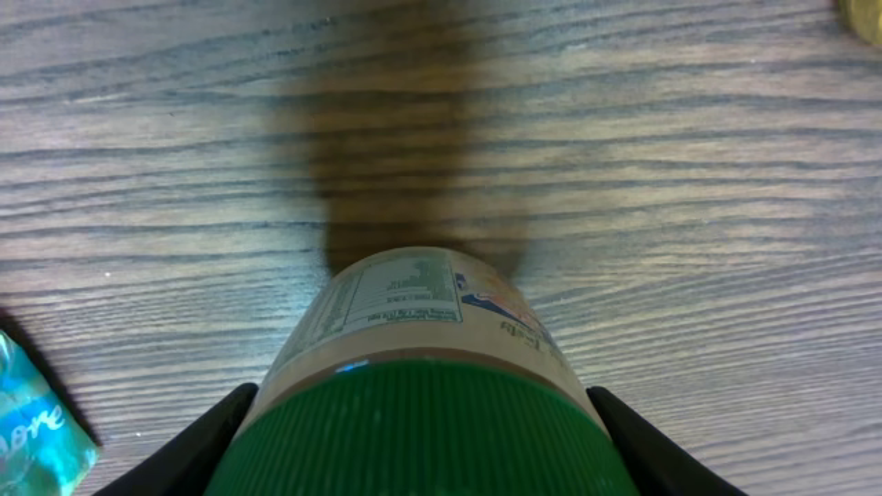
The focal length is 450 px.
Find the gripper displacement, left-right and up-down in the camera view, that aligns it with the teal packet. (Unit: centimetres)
left: 12.6 and down: 4.7
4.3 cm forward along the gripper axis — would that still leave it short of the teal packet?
No.
